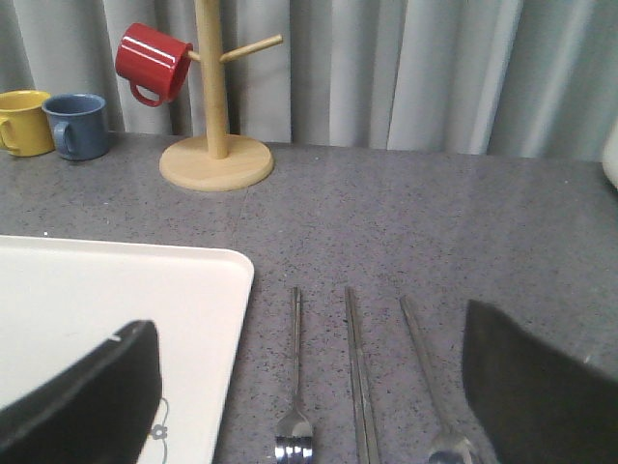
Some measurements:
Which is at a greater distance from the camera, the spot at pixel <260, 209> or the curtain seen at <406, 68>? Answer: the curtain seen at <406, 68>
Is it the spot at pixel <167, 61> or the spot at pixel <587, 40> that's farther from the camera? Answer: the spot at pixel <587, 40>
Which one is closer to the lens, the spot at pixel <105, 369> or the spot at pixel <340, 109>, in this image? Answer: the spot at pixel <105, 369>
Which of the spot at pixel <18, 292> and the spot at pixel <331, 25> is at the front, depth-wise? Answer: the spot at pixel <18, 292>
If I drew a straight line from the curtain seen at <406, 68> to the spot at pixel <340, 109>, how long would it be (m)? Answer: approx. 0.105m
I'm wondering how far the spot at pixel <331, 25> is from the spot at pixel <587, 40>. Measure in m. Answer: approx. 0.332m
